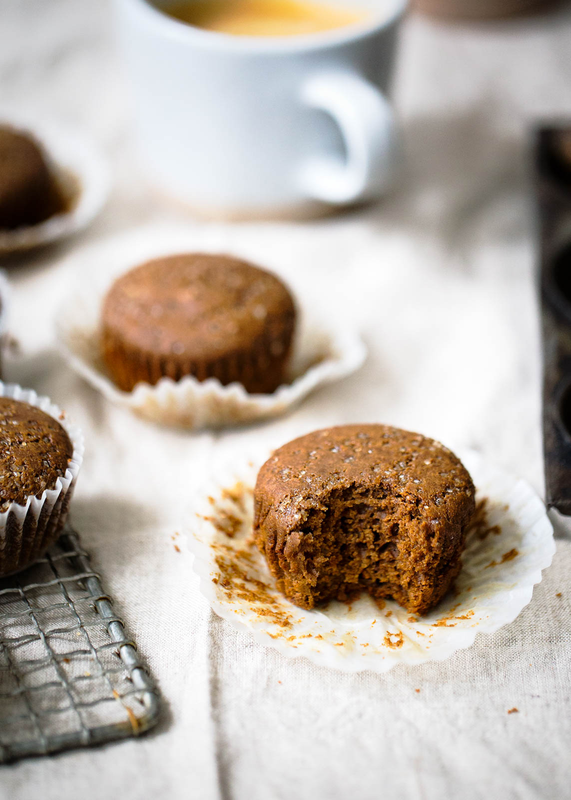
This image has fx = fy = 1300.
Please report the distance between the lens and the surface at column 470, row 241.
63.1 centimetres
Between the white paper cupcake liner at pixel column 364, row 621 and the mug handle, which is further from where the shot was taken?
The mug handle
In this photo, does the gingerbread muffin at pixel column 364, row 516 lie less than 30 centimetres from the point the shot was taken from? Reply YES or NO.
NO
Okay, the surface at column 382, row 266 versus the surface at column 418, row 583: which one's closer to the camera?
The surface at column 418, row 583
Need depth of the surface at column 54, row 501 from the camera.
42.3 centimetres
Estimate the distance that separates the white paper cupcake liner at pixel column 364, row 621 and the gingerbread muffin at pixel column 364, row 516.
3.4 centimetres
